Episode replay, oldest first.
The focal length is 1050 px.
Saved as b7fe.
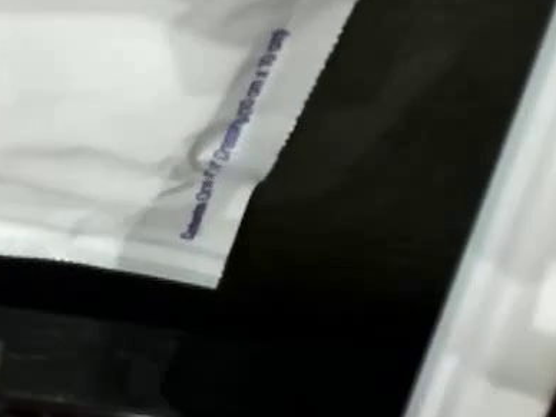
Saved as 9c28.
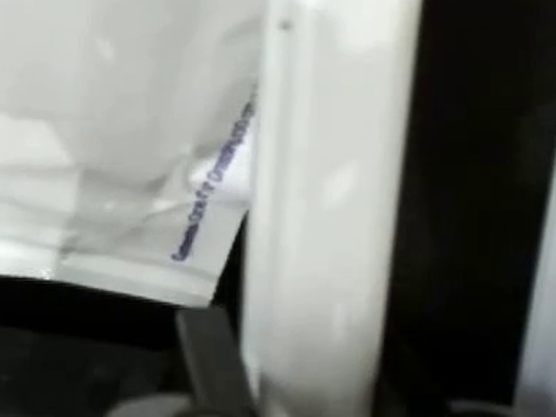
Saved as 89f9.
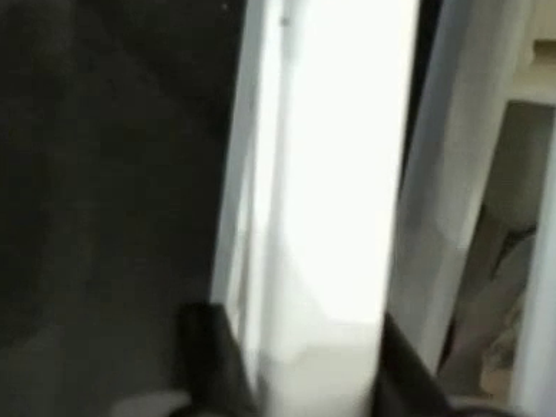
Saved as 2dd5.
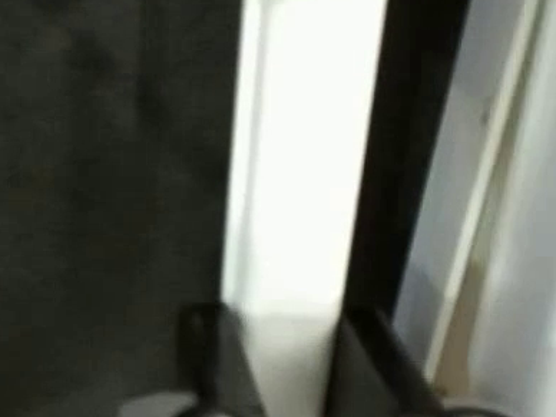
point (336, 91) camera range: 15.0cm
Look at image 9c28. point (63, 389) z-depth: 22.9cm
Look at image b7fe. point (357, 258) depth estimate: 27.0cm
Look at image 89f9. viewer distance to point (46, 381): 24.6cm
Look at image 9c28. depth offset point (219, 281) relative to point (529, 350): 11.0cm
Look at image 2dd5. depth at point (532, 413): 16.6cm
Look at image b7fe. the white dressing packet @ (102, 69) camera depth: 20.7cm
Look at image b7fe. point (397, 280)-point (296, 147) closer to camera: point (296, 147)
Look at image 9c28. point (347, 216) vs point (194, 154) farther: point (194, 154)
